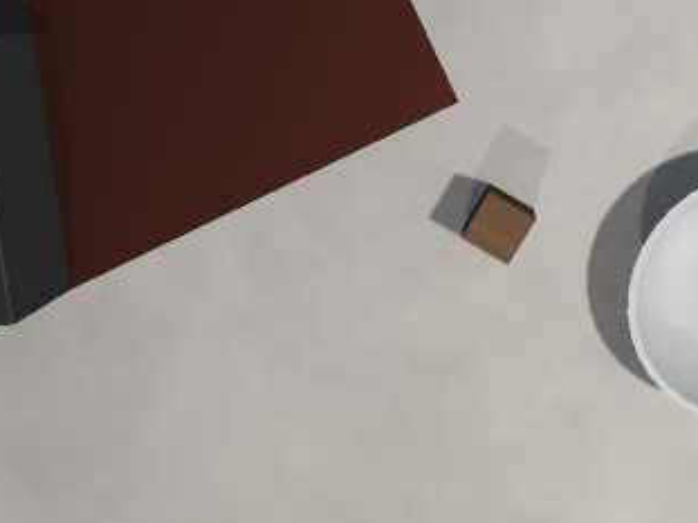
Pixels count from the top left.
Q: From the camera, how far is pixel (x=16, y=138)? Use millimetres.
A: I'd estimate 356 millimeters.
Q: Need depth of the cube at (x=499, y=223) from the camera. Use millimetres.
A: 341 millimeters from the camera.
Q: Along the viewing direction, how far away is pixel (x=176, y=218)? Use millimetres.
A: Roughly 381 millimeters from the viewpoint.
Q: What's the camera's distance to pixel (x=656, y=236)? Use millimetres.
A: Approximately 331 millimeters.
